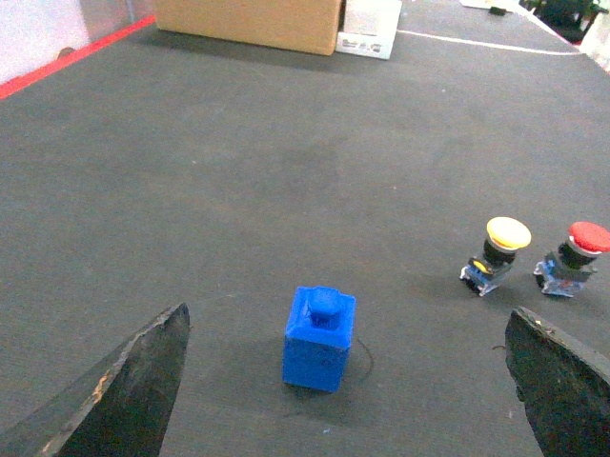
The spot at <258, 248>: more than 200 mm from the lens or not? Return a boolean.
True
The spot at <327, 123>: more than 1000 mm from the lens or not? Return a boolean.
False
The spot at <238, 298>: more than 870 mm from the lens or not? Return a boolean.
False
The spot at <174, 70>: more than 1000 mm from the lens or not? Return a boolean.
False
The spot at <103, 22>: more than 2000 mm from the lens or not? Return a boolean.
False
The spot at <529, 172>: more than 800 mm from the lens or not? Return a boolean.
False
